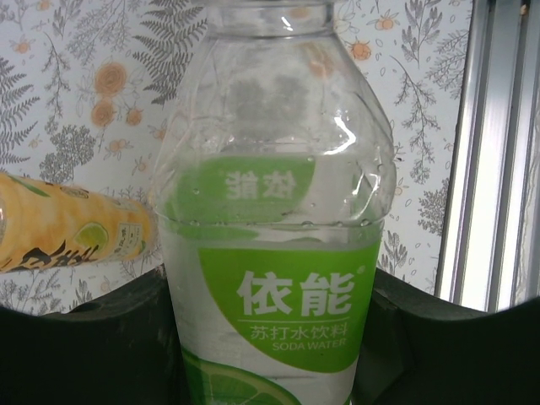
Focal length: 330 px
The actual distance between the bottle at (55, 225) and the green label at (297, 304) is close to 0.192 meters.
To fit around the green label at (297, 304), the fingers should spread 0.036 meters.
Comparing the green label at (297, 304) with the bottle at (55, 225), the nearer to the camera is the green label.
